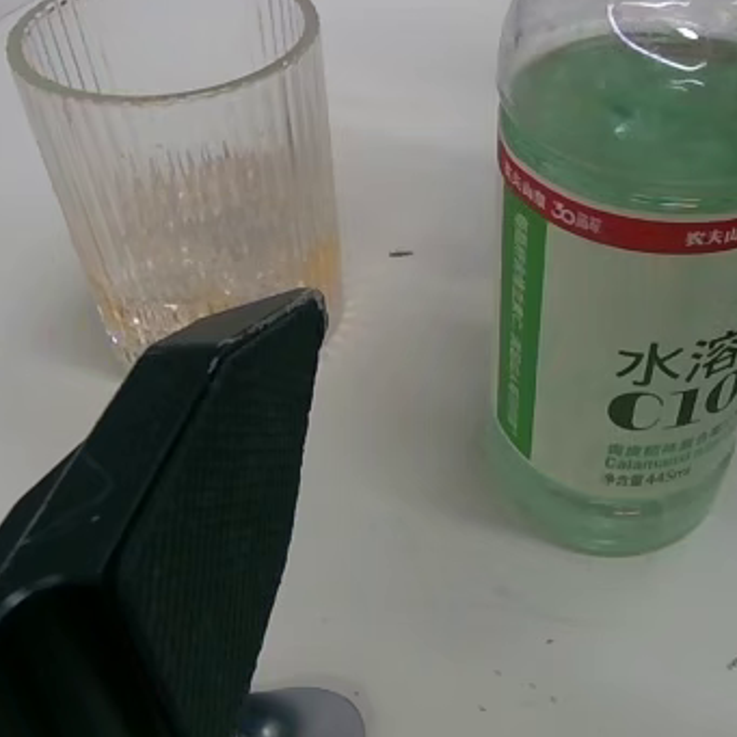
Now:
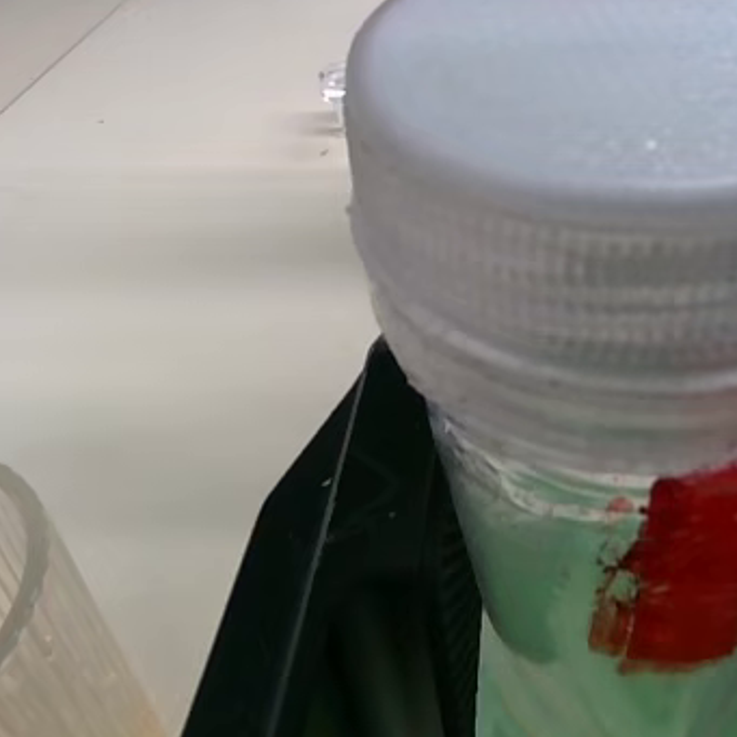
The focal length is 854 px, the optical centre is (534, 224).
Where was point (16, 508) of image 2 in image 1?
[297, 10]
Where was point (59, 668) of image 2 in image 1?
[306, 120]
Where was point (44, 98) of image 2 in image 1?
out of view
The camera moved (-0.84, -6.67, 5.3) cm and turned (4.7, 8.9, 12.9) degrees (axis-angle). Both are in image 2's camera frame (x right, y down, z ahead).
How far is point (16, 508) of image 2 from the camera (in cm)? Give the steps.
In image 1: (297, 10)
Lens distortion: too large to triangulate
Estimated depth ≈ 14.4 cm
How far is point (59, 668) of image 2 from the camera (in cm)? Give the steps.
In image 1: (306, 120)
Lens distortion: too large to triangulate
Estimated depth ≈ 14.0 cm
